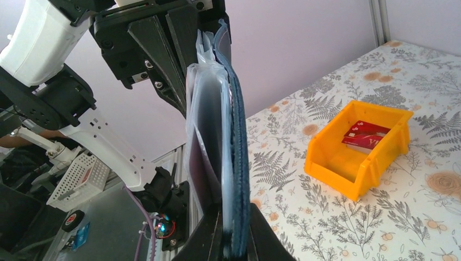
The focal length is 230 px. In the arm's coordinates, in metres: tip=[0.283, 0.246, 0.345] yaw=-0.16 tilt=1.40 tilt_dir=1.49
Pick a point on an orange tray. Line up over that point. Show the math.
Orange tray: pixel (349, 169)
Going straight down, the gripper lands at: (236, 215)
Error right in the image ≈ 0.090 m
Error up in the image ≈ 0.279 m
Image right, in the arm's axes = (cos(yaw), sin(yaw)) = (cos(-0.16), sin(-0.16)) = (0.987, -0.159)
Image up, in the arm's axes = (-sin(yaw), cos(yaw)) = (0.159, 0.987)
Move = error right × image right + error up × image up = 0.090 × (0.987, -0.159) + 0.279 × (0.159, 0.987) = (0.133, 0.261) m
Target = tip + move = (0.283, 0.246) + (0.133, 0.261) = (0.416, 0.507) m
Length of the move = √(0.133² + 0.261²) = 0.293 m
Already lined up (within 0.02 m)? 0.293 ≥ 0.02, so no
